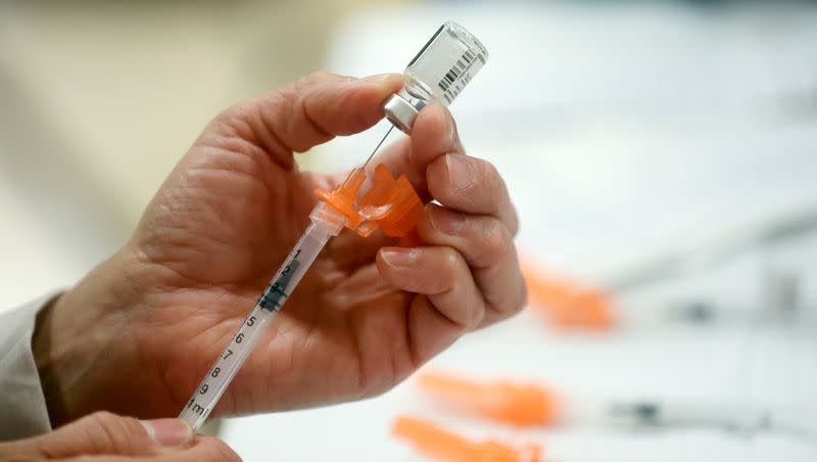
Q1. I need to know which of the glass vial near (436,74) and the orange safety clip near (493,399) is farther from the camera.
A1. the orange safety clip

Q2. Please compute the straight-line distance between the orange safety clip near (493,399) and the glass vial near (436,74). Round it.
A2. 5 in

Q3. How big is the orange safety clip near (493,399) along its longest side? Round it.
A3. 2 in

